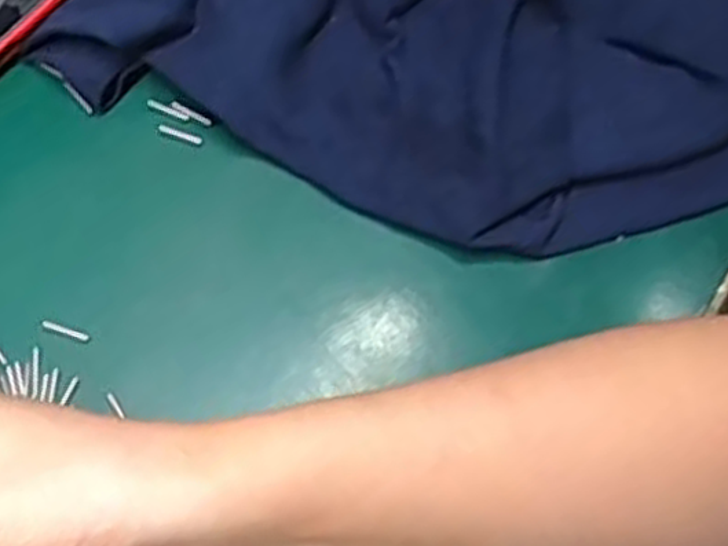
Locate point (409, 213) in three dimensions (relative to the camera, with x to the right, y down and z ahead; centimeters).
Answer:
(1.6, -2.1, 37.4)

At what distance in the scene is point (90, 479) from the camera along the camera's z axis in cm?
25.5

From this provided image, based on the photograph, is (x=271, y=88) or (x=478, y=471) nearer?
(x=478, y=471)

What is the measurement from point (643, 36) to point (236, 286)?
0.571 feet

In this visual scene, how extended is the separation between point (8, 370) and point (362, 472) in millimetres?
144

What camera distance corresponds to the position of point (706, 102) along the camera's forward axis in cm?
39.2

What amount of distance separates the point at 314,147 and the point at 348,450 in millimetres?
141

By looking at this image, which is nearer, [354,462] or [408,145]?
[354,462]

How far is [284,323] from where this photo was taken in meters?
0.365

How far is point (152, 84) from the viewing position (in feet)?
1.292

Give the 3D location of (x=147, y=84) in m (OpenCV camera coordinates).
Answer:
(-0.083, -0.073, 0.394)

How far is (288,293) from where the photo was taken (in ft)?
1.209

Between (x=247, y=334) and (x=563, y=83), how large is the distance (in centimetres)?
15.0

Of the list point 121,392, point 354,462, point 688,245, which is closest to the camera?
point 354,462

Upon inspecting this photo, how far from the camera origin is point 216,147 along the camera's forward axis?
38.8 centimetres

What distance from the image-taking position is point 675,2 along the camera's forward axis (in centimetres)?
39.7

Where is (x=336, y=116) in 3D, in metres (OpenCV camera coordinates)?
(-0.011, -0.059, 0.391)

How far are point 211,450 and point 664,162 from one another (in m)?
0.217

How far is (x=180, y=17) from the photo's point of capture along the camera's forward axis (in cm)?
38.9

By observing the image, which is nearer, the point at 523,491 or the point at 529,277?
the point at 523,491

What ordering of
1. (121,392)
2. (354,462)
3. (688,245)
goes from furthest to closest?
(688,245) > (121,392) > (354,462)

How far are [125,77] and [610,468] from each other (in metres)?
0.227

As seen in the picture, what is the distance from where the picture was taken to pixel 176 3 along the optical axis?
0.386 m
